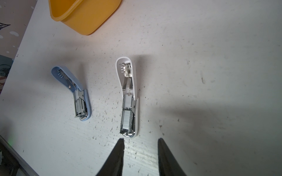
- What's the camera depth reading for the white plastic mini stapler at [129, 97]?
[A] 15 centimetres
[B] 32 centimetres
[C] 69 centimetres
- A
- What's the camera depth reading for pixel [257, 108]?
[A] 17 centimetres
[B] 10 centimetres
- B
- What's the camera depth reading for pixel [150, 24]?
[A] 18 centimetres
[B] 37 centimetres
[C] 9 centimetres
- A
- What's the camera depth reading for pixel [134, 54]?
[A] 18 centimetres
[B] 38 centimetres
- A
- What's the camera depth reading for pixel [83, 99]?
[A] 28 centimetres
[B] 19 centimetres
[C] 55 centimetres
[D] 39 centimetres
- B
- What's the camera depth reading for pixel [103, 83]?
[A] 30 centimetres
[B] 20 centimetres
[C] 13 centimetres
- B
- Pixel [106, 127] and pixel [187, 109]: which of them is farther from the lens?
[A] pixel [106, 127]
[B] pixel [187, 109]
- A
